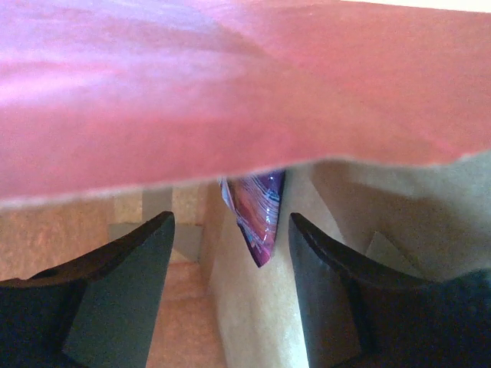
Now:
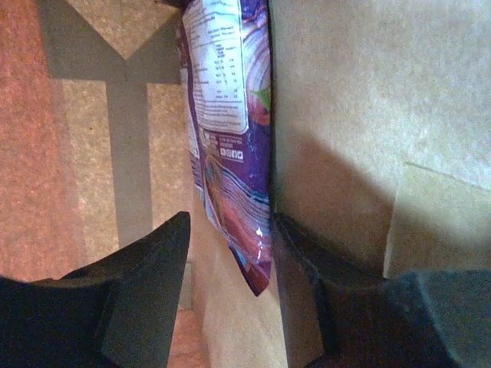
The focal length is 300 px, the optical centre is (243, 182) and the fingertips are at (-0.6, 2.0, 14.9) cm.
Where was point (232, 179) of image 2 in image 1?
[252, 178]
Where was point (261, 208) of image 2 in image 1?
[273, 204]
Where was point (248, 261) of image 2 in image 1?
[254, 240]
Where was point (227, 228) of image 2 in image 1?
[241, 211]
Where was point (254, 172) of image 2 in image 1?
[272, 176]
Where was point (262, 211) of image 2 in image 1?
[273, 206]
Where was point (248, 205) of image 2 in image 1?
[262, 199]
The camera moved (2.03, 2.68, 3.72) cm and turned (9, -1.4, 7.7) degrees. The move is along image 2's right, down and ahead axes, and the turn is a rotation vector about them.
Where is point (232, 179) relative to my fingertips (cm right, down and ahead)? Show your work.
In image 1: (252, 178)
Lens distortion: small
With the camera's turn undone = (252, 178) rotated by (-9, 1.4, -7.7) degrees = (262, 224)
Shift in y = 224 - 179 = 45 px
Pixels from centre = 224 - 182 = 42 px
Depth = (focal length × move down - pixels from centre × move ahead) / shift = (300 × 2.68 - 42 × 3.72) / 45 = (804 - 156.24) / 45 = 647.76 / 45 = 14.4 cm
Right of the camera = (x - centre x) × depth / focal length = (232 - 243) × 14.4 / 300 = -0.5 cm
Down from the camera = (y - centre y) × depth / focal length = (179 - 182) × 14.4 / 300 = -0.1 cm
Offset = (right, down, depth) - fingertips = (-0.5, -0.1, 14.4) - (-0.6, 2.0, 14.9) = (0.1, -2.1, -0.5) cm
If I closed now, would that point be between the fingertips? maybe
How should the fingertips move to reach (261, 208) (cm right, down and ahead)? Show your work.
In image 1: (273, 204)
Lens distortion: small
With the camera's turn undone = (273, 204) rotated by (-9, 1.4, -7.7) degrees = (287, 247)
Shift in y = 247 - 208 = 39 px
Pixels from centre = 247 - 182 = 65 px
Depth = (focal length × move down - pixels from centre × move ahead) / shift = (300 × 2.68 - 65 × 3.72) / 39 = (804 - 241.8) / 39 = 562.2 / 39 = 14.4 cm
Right of the camera = (x - centre x) × depth / focal length = (261 - 243) × 14.4 / 300 = 0.9 cm
Down from the camera = (y - centre y) × depth / focal length = (208 - 182) × 14.4 / 300 = 1.2 cm
Offset = (right, down, depth) - fingertips = (0.9, 1.2, 14.4) - (-0.6, 2.0, 14.9) = (1.5, -0.8, -0.5) cm
If I closed now, would that point be between the fingertips? yes
